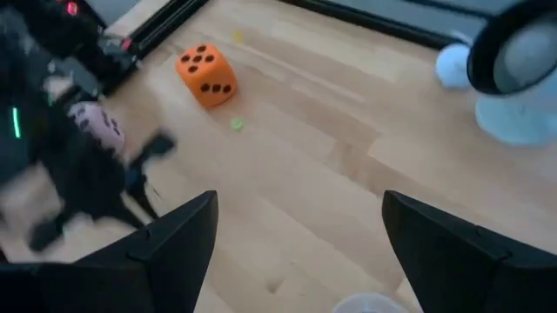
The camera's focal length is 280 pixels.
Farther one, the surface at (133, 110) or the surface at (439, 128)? surface at (133, 110)
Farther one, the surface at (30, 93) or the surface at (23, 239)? surface at (23, 239)
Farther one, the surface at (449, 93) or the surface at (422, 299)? surface at (449, 93)
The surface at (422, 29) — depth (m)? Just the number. 0.504
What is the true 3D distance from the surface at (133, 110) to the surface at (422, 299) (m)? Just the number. 0.603
